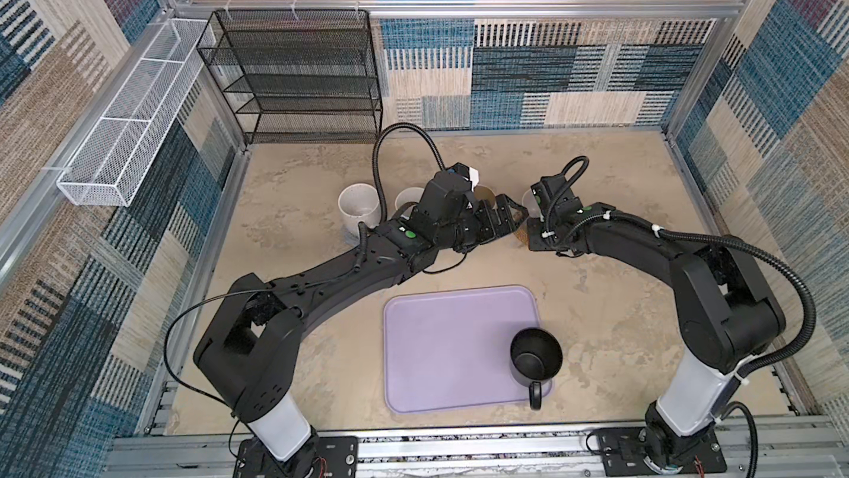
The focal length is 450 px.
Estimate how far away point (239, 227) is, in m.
1.05
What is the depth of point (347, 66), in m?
1.10
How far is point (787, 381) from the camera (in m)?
0.87
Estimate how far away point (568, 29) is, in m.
1.03
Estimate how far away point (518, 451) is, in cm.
76.9
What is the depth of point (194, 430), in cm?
78.8
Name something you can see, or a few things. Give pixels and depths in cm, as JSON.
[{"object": "black wire shelf rack", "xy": [285, 76], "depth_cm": 111.5}, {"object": "black mug", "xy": [536, 354], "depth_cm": 83.8}, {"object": "aluminium front rail", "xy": [524, 464], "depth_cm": 74.9}]
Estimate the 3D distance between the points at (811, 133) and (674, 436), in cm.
57.3
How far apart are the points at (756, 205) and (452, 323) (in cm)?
68.2
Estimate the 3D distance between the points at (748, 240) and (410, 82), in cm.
85.1
